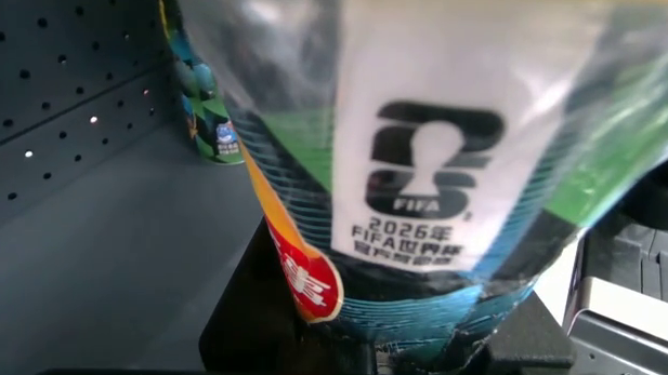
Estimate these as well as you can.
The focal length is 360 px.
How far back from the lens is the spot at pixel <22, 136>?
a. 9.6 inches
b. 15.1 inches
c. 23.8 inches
a
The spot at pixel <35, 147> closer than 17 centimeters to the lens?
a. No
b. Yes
a
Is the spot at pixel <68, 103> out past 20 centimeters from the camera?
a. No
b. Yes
b
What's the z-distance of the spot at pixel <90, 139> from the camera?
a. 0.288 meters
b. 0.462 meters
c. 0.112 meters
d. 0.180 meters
a
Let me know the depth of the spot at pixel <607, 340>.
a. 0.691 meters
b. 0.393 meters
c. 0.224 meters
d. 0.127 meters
b
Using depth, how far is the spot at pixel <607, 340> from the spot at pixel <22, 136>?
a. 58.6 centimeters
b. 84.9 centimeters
a
